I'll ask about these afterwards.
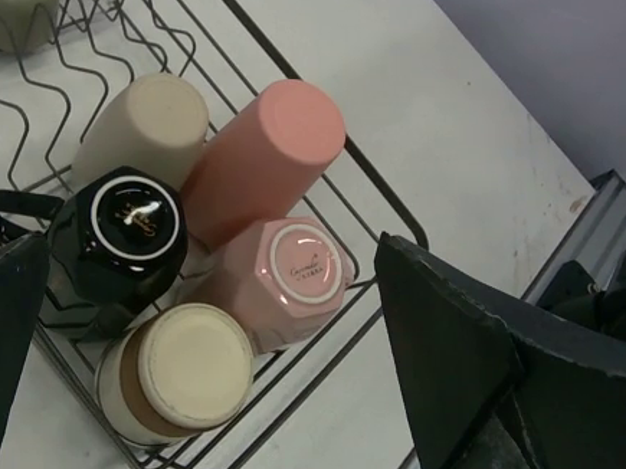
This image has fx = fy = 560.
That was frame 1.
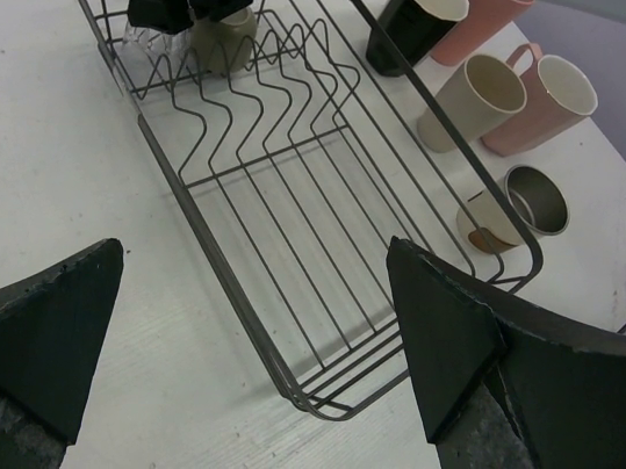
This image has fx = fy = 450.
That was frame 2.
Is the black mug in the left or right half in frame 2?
Right
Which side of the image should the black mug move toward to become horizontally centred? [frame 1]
Right
